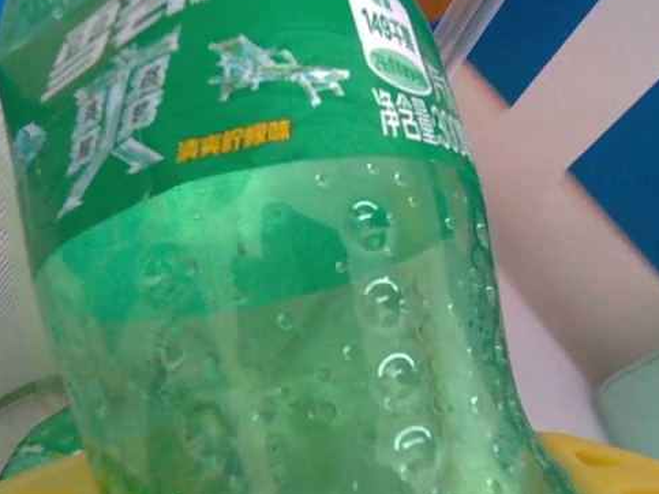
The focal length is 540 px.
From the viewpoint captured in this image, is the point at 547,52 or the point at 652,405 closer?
the point at 652,405

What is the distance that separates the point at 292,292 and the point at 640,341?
2.369 ft

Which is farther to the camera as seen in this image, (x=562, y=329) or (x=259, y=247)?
(x=562, y=329)

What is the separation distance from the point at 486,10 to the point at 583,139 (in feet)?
0.683

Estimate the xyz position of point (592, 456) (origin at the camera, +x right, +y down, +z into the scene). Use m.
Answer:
(0.040, 0.032, 0.078)

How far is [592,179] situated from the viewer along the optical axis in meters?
0.649

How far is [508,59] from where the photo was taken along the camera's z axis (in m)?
0.692

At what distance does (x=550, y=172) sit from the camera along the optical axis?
0.688 m

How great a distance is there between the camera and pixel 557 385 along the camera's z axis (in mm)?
627

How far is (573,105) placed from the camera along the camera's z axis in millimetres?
644

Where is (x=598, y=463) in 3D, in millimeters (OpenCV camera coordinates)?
(40, 32, 76)

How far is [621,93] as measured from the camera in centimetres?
60.0

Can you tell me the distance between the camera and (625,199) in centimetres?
62.6

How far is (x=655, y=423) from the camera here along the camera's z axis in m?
0.552

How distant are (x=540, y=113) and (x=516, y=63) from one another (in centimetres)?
7.3

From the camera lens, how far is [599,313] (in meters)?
0.685

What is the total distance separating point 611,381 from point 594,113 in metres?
0.316

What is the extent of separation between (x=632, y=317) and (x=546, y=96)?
0.976 feet

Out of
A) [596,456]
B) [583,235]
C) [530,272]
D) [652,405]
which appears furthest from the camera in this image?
[530,272]

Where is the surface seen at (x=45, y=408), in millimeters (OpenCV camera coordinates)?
(-214, 122, 407)

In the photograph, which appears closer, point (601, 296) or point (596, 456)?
point (596, 456)

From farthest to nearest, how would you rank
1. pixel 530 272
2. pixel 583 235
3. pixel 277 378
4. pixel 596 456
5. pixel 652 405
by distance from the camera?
pixel 530 272, pixel 583 235, pixel 652 405, pixel 596 456, pixel 277 378

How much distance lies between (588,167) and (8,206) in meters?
0.618
